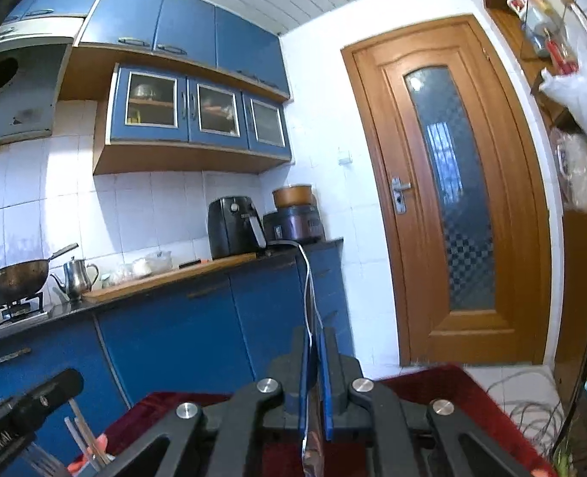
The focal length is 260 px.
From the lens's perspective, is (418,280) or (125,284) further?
(418,280)

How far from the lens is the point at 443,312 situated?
3.753ft

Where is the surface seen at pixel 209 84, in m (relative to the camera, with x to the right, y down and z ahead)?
(-0.431, -0.788, 1.123)

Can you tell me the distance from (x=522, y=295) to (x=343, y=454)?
123.2 cm

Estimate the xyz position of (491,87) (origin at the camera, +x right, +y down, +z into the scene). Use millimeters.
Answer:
(935, -787, 852)

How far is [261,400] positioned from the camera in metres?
0.07

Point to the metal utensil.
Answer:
(312, 463)

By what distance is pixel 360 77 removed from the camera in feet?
4.16

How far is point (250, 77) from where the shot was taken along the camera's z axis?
1.25 metres

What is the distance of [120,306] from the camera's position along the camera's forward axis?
1.817ft

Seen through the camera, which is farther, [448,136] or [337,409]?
[448,136]

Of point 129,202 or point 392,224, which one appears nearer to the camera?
point 129,202

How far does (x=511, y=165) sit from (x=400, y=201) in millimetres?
612

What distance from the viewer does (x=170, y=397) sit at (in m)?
0.38

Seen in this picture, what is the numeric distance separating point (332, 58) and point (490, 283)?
1560 mm

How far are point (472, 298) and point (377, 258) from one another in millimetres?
555

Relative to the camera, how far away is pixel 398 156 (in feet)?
4.00

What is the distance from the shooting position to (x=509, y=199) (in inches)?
35.41
